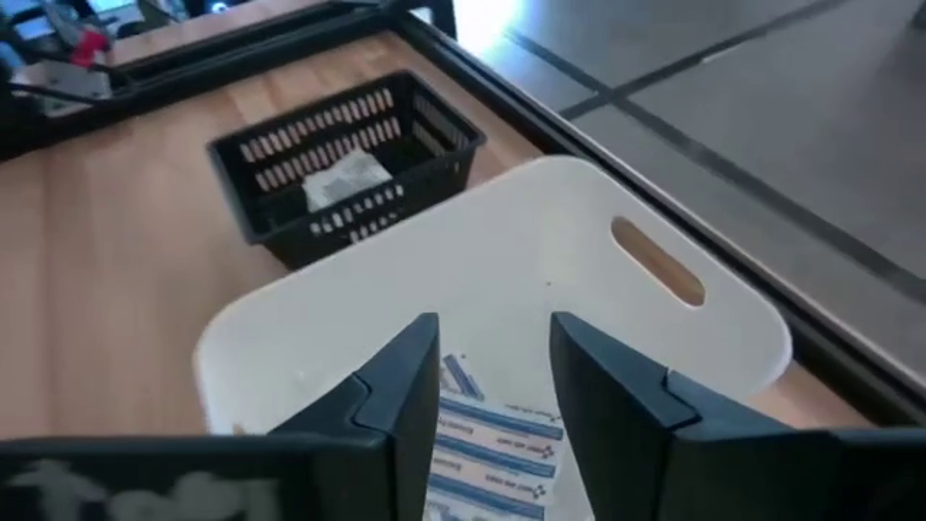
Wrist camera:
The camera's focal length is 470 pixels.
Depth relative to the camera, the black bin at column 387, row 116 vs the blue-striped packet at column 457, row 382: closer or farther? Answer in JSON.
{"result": "farther"}
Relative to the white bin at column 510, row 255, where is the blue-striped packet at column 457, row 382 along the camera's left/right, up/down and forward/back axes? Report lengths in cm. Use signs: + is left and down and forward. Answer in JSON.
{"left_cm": 2.9, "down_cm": 6.6, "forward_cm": -2.0}
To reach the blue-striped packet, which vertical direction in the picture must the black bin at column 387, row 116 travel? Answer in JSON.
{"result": "down"}
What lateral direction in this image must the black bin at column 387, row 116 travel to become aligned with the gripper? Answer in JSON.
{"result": "right"}
